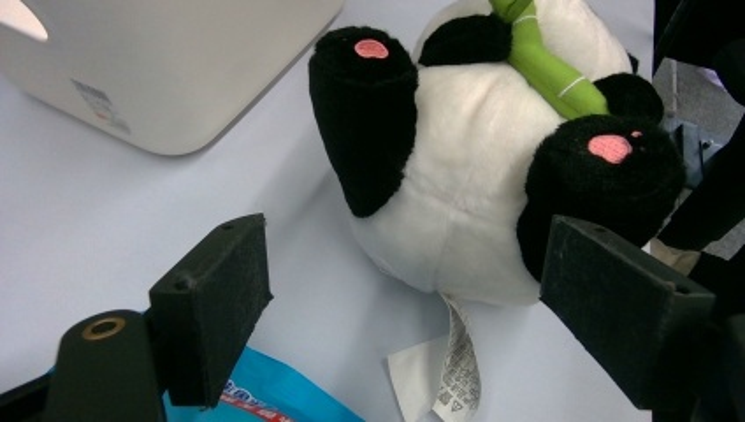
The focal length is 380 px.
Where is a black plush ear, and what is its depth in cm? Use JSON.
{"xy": [471, 39], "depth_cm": 17.9}
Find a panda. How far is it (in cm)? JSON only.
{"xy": [464, 159], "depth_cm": 15.9}
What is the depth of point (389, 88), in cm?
15.1
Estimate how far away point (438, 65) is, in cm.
19.1
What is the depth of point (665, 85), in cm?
152.3
